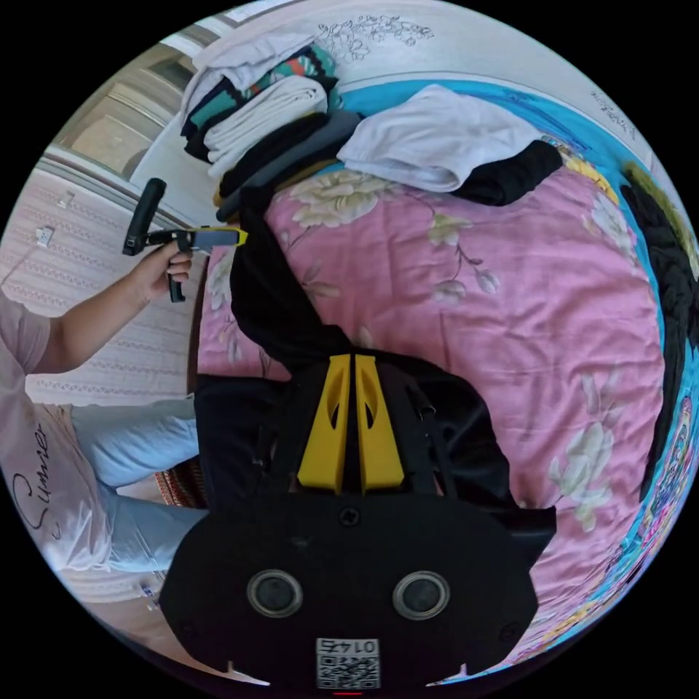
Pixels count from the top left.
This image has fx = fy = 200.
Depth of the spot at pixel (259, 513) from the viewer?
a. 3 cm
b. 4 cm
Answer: b.
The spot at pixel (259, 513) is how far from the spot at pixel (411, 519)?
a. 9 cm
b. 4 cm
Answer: b.
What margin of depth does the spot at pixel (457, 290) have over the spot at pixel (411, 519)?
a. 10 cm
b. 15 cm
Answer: a.
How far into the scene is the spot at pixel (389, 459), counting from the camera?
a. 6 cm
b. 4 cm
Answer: a.
